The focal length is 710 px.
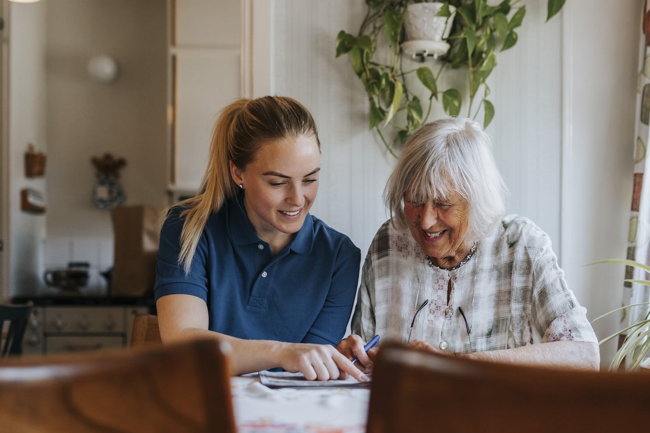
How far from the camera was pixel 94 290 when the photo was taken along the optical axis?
5.14 m

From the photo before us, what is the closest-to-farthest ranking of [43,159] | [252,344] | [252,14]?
[252,344] < [252,14] < [43,159]

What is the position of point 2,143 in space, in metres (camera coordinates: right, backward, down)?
(-2.08, -4.51, -0.47)

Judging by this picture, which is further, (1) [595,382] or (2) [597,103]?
(2) [597,103]

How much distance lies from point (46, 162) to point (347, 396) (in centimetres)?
477

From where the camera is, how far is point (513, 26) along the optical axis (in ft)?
7.24

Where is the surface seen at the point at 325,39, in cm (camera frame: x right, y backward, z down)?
(0, -229, -58)

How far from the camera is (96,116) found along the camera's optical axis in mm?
5361

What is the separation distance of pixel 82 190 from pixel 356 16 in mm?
3627

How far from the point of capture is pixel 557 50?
2344 mm

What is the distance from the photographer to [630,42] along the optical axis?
7.70ft

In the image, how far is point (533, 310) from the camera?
1.68 m

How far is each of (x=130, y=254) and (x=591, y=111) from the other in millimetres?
3215

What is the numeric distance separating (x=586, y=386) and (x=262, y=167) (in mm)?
1218

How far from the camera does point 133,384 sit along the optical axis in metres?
0.63

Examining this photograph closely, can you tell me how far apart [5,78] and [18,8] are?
1.82ft

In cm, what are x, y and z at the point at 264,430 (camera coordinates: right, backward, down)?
(-7, -85, 25)

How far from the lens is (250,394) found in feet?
3.54

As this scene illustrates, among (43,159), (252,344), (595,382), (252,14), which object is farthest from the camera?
(43,159)

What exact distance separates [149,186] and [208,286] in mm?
3802

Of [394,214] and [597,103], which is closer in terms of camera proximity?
[394,214]

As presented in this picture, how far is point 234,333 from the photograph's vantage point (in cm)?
176

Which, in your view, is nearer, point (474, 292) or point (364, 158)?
point (474, 292)
